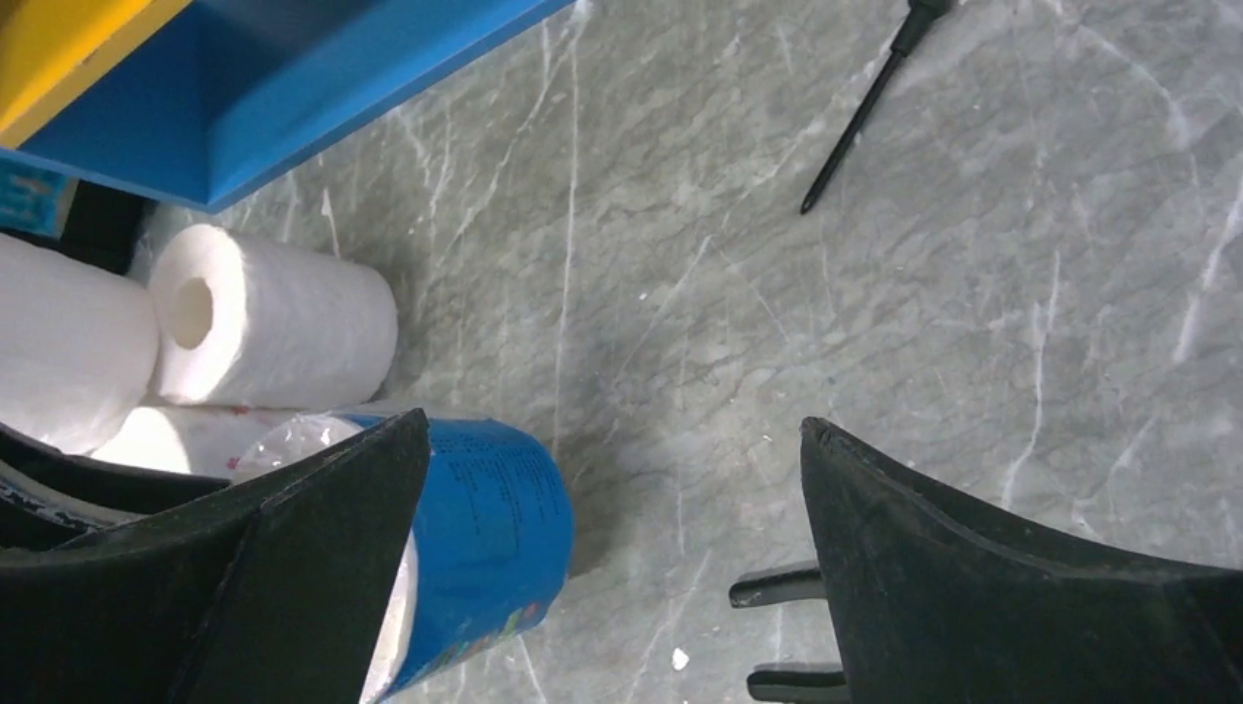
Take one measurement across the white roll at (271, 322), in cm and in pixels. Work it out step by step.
Real size ~ 9.4 cm
Edges: (268, 407), (275, 243)
Size in pixels = sqrt((275 - 268)**2 + (407 - 243)**2) = 164 px
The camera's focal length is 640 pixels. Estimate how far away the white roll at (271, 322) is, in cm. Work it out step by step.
Distance from the camera = focal length * real size / size in pixels = 640 * 9.4 / 164 = 36.7 cm
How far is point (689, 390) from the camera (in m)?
0.322
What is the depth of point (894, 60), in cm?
28.7
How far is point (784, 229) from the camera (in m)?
0.308
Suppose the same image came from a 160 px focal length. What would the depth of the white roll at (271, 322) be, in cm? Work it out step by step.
Distance from the camera = focal length * real size / size in pixels = 160 * 9.4 / 164 = 9.2 cm
